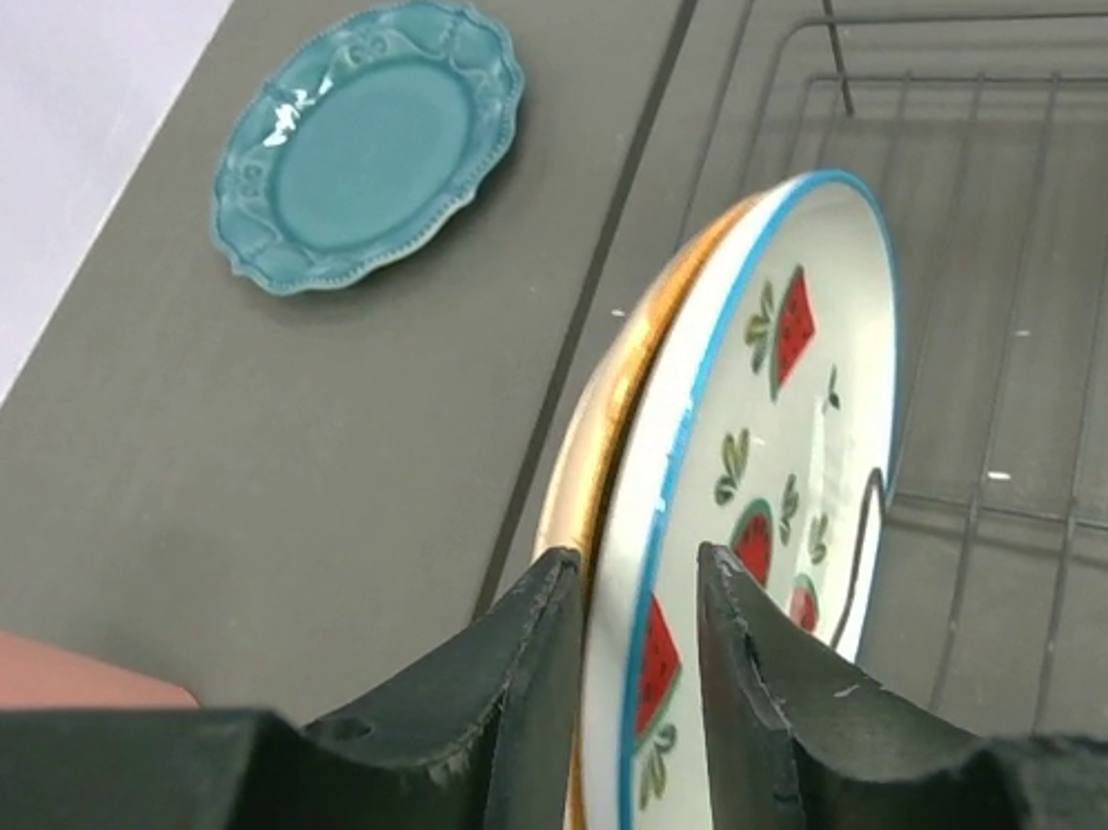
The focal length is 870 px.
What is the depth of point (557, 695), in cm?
11.3
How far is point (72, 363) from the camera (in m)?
0.54
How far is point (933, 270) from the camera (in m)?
0.37
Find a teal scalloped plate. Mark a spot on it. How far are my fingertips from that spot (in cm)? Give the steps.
Where the fingertips would meet: pixel (635, 569), depth ~ 14.9 cm
Teal scalloped plate: pixel (379, 132), depth ~ 51.2 cm
Ahead = object depth - fingertip depth = 51.2 - 14.9 = 36.3 cm
Right of the fingertips ~ -14.9 cm
Down from the fingertips ~ -21.2 cm
Total distance = sqrt(ahead**2 + right**2 + down**2) = sqrt(36.3**2 + (-14.9)**2 + (-21.2)**2) = 44.6 cm
